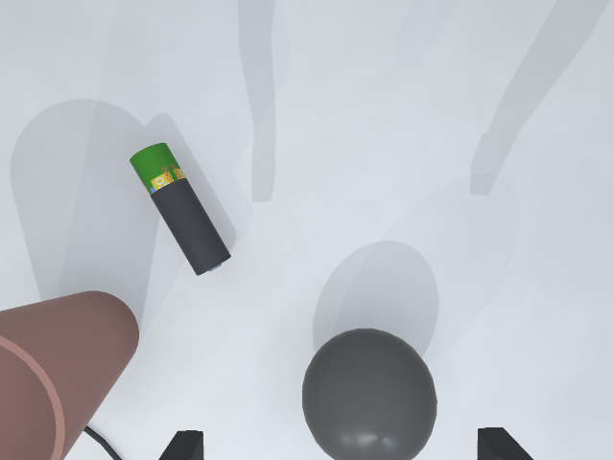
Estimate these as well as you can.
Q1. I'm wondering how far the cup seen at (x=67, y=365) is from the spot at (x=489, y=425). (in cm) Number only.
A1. 22.9

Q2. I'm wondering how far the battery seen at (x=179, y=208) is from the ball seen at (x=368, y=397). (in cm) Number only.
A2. 12.8

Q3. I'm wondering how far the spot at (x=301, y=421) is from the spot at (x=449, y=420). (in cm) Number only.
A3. 8.8

